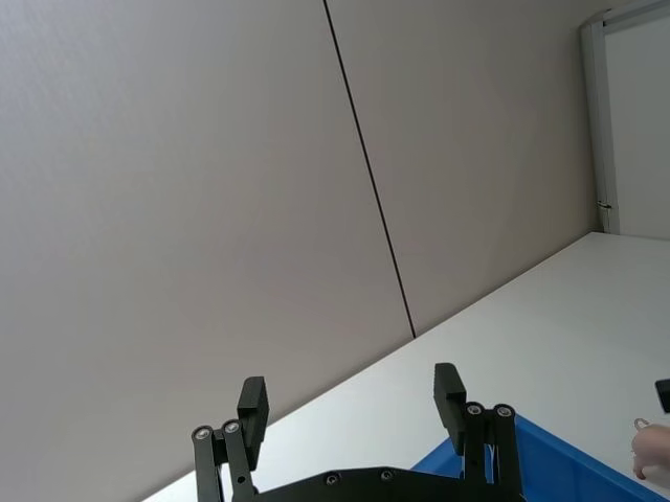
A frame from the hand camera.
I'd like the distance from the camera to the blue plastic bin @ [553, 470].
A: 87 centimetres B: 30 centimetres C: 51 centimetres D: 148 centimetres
B: 30 centimetres
